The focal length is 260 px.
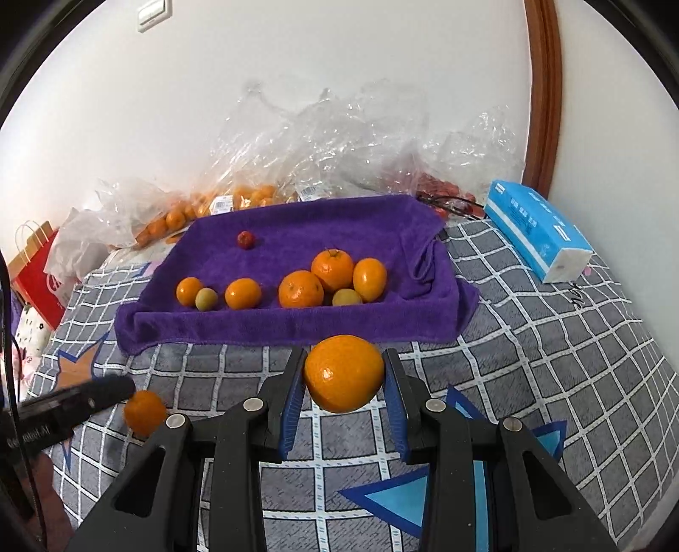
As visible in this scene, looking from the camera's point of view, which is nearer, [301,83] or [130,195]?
[130,195]

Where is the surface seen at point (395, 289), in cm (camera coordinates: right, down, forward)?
(5.1, 0.1, 25.4)

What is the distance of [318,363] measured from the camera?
0.101 meters

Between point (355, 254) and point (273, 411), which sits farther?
point (355, 254)

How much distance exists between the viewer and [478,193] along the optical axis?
39.4 cm

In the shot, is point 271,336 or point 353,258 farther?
point 353,258

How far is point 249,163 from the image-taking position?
38.7cm

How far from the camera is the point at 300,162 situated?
37.1 cm

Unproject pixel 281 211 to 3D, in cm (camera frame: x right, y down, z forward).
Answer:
(-8.8, -11.0, 35.1)

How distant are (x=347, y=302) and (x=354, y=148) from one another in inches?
9.16

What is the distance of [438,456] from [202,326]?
0.708 feet

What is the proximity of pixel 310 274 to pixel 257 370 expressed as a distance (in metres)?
0.096

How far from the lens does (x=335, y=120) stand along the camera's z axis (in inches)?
12.18

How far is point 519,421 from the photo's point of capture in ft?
0.204

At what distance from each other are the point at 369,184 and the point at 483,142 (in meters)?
0.228

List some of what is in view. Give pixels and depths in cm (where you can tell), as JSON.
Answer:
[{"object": "red paper bag", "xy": [36, 271]}, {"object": "whole blue tissue pack", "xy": [537, 229], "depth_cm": 23.6}, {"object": "purple towel", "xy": [296, 327], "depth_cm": 20.7}, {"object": "light switch", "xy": [155, 13]}]

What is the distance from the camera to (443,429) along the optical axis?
0.065 meters

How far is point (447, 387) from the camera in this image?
0.177m
